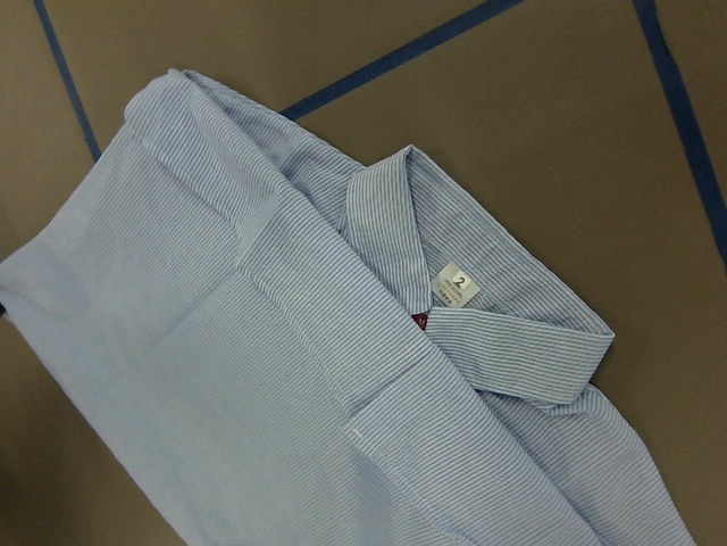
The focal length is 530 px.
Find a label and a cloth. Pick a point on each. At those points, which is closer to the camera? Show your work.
Label: pixel (452, 284), depth ≈ 32.3 cm
Cloth: pixel (218, 296), depth ≈ 38.0 cm
Comparison: 32.3 < 38.0
Answer: label
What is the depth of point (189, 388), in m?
0.401
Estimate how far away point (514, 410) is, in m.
0.317
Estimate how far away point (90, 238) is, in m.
0.423
